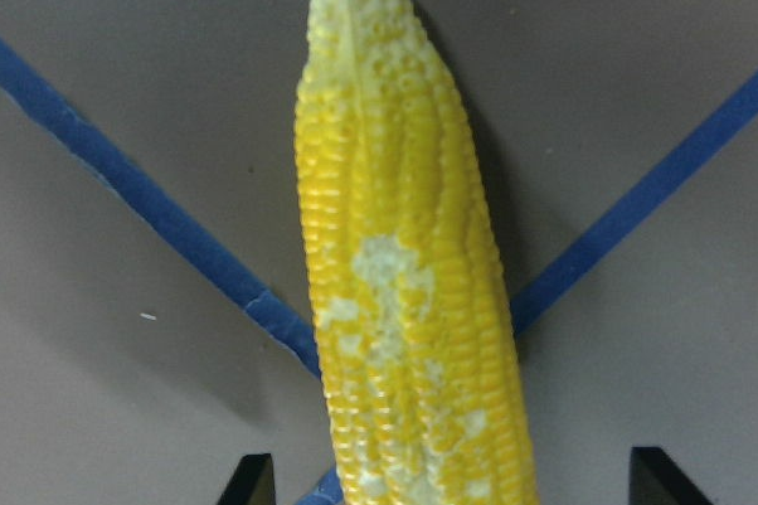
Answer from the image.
In the gripper's own frame, what is the left/right and up/down move toward the corn at (399, 329), in centimetres? Tell me briefly.
=> 1.3 centimetres left and 4.4 centimetres up should do it.
